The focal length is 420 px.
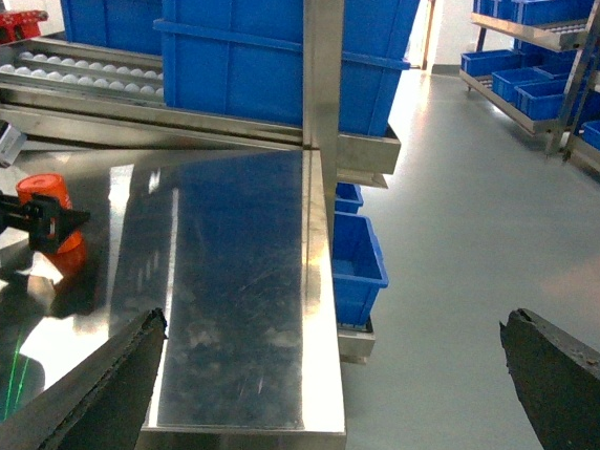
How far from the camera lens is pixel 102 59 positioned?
1.153 meters

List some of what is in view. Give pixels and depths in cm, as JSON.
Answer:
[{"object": "capacitor", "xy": [43, 187], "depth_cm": 44.3}, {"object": "blue bin", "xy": [359, 263], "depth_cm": 131.8}]

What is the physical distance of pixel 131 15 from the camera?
1.163 meters

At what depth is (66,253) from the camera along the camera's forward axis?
48.2 centimetres

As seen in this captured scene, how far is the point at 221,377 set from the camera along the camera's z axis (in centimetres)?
33.6

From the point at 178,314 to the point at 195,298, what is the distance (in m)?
0.026

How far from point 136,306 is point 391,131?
0.657 metres

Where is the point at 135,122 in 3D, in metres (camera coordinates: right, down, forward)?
(-0.319, -0.200, 0.800)

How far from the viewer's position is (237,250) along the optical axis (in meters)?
0.493

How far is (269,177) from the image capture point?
2.206 ft

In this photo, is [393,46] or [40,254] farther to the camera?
[393,46]

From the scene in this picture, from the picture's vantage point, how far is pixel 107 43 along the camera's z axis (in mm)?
1200

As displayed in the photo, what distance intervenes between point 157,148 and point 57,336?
1.615ft

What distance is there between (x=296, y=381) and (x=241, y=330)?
7.5 centimetres

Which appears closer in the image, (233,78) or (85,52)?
(233,78)

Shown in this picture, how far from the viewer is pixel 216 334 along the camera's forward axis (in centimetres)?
37.6

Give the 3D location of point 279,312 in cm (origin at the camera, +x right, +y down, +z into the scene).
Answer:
(-2.0, 8.5, 40.4)

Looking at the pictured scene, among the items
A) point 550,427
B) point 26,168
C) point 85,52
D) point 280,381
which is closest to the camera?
point 550,427
